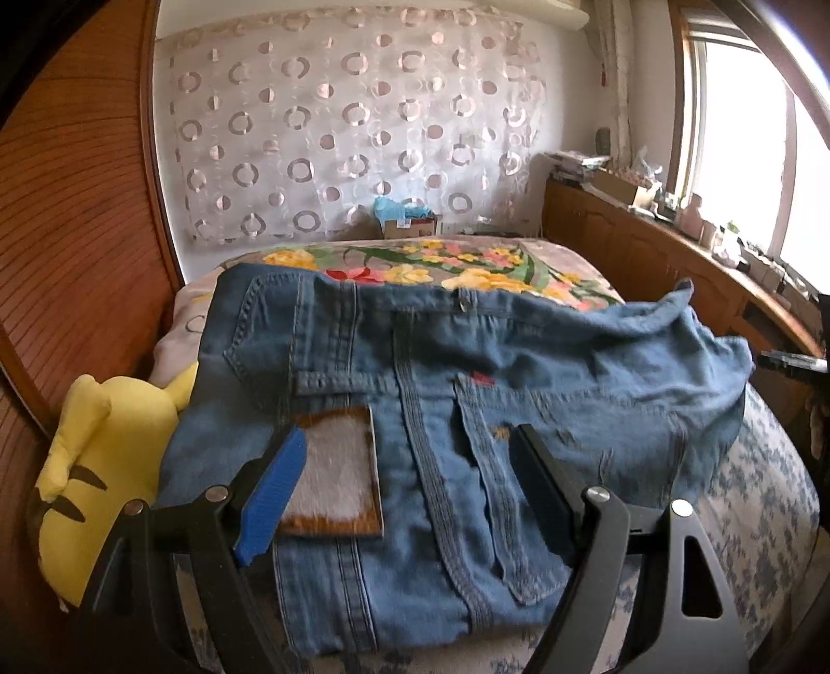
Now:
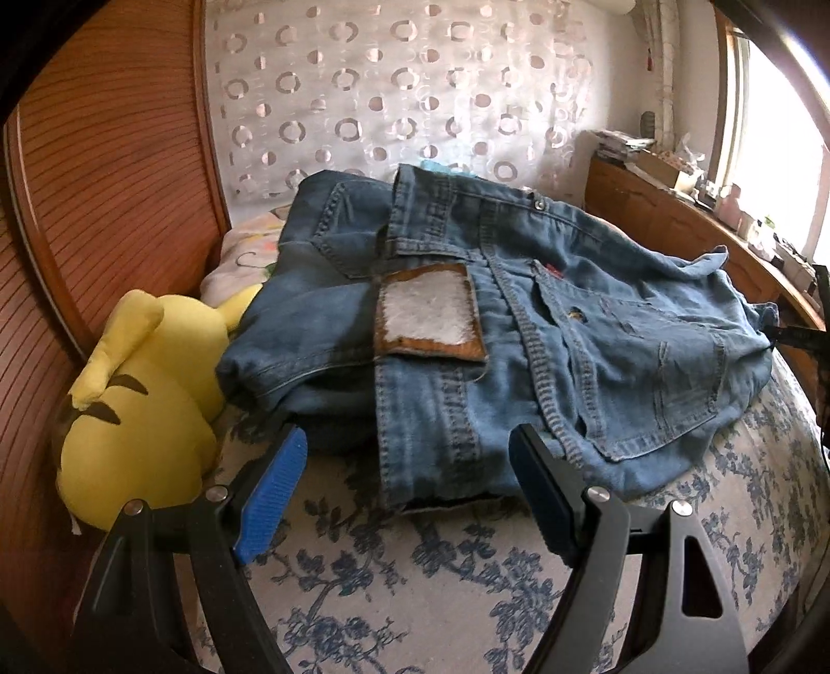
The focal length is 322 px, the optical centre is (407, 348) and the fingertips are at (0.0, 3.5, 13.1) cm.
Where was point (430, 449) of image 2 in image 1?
[327, 621]
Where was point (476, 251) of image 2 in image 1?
[388, 374]
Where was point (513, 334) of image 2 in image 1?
[415, 497]
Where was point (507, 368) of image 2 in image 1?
[408, 535]
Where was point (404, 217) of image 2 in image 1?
[305, 346]
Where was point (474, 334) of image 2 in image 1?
[372, 502]
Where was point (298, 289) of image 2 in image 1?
[209, 429]
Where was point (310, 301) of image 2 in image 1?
[217, 452]
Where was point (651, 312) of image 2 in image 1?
[600, 401]
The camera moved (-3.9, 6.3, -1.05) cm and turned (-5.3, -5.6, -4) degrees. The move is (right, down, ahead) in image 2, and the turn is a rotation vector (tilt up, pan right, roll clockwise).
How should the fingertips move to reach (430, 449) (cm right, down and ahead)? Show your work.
In image 1: (327, 621)
Lens distortion: too large to triangulate
Estimated depth ~ 11.9 cm
Right of the camera ~ 0.9 cm
Down from the camera ~ 3.9 cm
From the fingertips = (right, down, depth) - fingertips = (0.9, 3.9, 11.9) - (0.0, 3.5, 13.1) = (0.9, 0.4, -1.2) cm
Between the fingers? yes
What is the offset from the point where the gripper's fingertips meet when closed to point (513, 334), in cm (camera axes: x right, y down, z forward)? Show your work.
In image 1: (415, 497)
Lens distortion: too large to triangulate
Estimated depth ~ 15.3 cm
Right of the camera ~ 5.2 cm
Down from the camera ~ -0.7 cm
From the fingertips = (right, down, depth) - fingertips = (5.2, -0.7, 15.3) - (0.0, 3.5, 13.1) = (5.2, -4.2, 2.2) cm
Between the fingers? no
